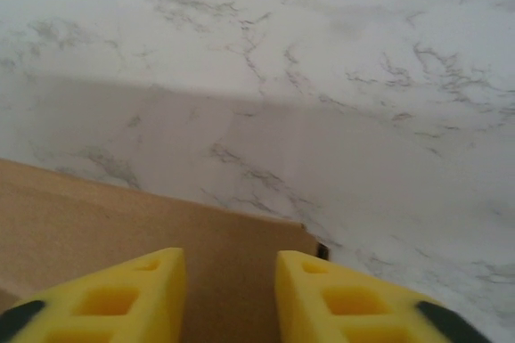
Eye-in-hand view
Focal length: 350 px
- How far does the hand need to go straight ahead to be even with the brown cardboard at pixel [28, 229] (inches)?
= 1.4
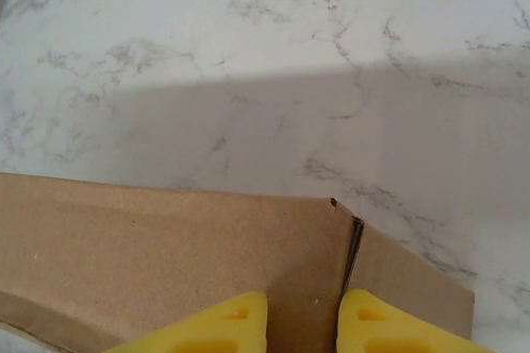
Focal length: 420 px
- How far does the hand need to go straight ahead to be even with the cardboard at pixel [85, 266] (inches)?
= 1.2
